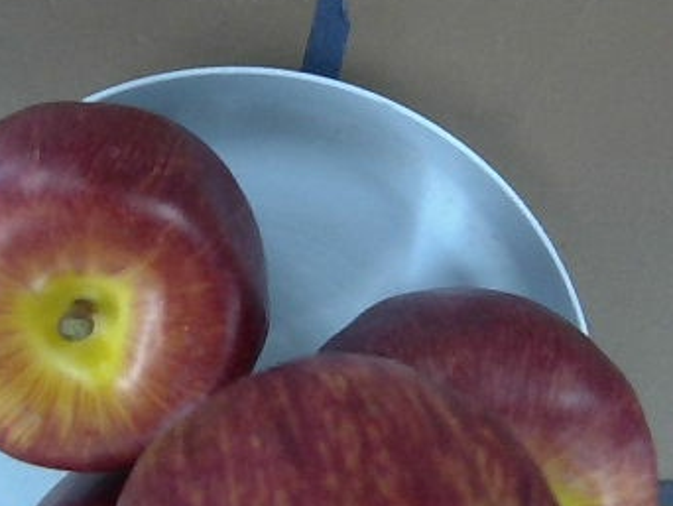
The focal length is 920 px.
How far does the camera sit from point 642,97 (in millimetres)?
243

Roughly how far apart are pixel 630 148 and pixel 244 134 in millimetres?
100

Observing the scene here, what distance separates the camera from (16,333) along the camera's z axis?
168 mm

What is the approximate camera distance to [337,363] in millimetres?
133

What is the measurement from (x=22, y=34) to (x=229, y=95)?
5.8cm

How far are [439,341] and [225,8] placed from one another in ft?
0.335

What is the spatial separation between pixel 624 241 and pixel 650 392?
0.140 ft

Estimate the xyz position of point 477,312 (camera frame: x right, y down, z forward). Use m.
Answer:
(0.029, 0.012, 0.193)

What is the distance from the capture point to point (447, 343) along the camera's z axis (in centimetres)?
18.6

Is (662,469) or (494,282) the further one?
(662,469)

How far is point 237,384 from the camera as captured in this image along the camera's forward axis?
0.437ft

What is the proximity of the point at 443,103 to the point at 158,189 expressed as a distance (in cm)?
9.4

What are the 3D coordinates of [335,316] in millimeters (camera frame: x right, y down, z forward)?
(0, 16, 241)

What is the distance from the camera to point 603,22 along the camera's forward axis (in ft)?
0.783

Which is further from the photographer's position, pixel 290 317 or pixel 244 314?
pixel 290 317

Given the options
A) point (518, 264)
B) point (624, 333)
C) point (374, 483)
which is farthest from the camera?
point (624, 333)

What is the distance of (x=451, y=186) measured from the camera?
22.8 cm

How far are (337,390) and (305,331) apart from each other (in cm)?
11.6

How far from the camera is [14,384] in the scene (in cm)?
17.0

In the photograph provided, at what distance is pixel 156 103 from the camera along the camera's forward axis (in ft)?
0.700

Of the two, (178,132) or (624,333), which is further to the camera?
(624,333)

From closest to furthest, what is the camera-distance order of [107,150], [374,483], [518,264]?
[374,483] → [107,150] → [518,264]

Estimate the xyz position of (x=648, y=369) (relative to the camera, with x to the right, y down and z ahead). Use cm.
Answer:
(8.3, 3.1, 25.6)
